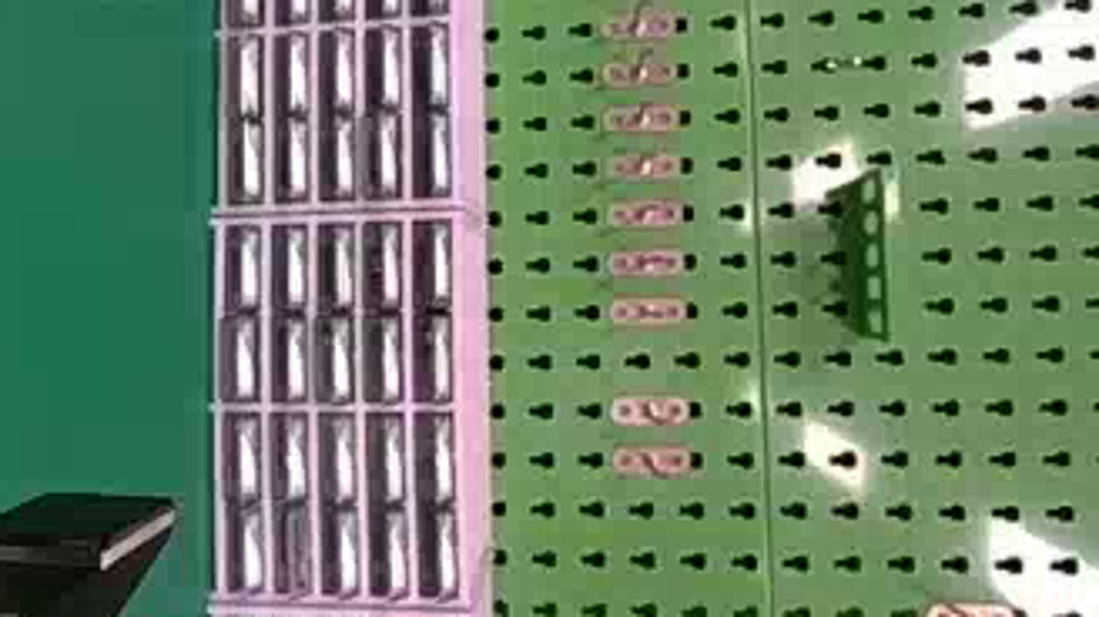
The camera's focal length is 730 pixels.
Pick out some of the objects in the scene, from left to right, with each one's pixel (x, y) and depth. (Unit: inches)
pink pegboard hook: [624, 212]; 29.6 in
pink pegboard hook: [628, 461]; 28.8 in
pink pegboard hook: [631, 410]; 29.0 in
pink pegboard hook: [648, 313]; 29.1 in
pink pegboard hook: [651, 119]; 29.8 in
pink pegboard hook: [655, 263]; 29.3 in

